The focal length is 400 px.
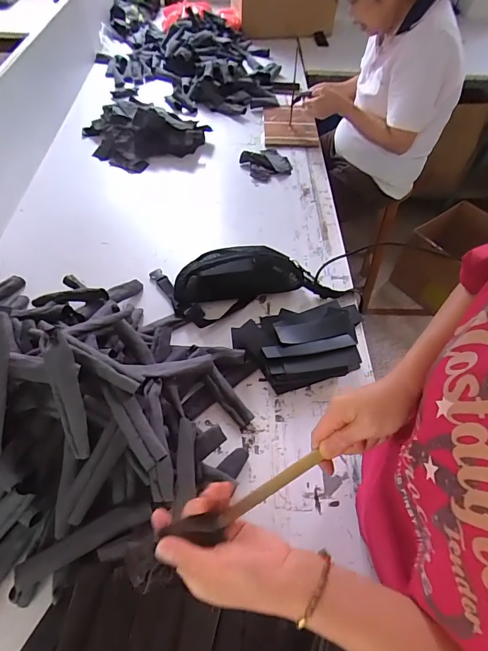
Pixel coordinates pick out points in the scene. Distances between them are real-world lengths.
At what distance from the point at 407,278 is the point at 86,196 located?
4.918ft

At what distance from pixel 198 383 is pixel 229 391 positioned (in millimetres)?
65

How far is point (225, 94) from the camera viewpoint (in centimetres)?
148.2

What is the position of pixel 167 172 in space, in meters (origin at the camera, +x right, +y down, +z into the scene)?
(-0.242, -0.484, 1.253)

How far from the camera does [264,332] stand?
809mm

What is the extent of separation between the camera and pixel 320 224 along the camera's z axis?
110.4cm

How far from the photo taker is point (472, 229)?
187.2cm

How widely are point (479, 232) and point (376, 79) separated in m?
1.022

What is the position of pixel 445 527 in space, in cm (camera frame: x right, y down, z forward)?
(15.2, 15.3, 30.0)

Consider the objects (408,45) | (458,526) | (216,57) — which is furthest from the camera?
(216,57)

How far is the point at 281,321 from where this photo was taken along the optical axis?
2.789 ft

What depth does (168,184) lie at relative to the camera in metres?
1.268

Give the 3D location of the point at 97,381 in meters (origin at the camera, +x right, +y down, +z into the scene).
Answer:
(-0.221, 0.084, 0.597)

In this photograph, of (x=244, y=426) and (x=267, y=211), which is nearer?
(x=244, y=426)

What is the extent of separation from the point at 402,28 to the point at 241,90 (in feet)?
2.097

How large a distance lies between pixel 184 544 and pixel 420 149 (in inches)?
51.41

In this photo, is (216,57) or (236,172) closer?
(236,172)

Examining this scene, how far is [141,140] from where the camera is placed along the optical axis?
121.7 centimetres

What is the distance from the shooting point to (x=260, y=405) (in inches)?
29.60

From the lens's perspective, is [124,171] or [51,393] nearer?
[51,393]

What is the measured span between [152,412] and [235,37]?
1943 mm

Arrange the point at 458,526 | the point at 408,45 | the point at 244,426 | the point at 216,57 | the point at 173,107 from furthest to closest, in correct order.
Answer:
the point at 216,57, the point at 173,107, the point at 408,45, the point at 244,426, the point at 458,526

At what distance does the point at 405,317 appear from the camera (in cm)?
192.0
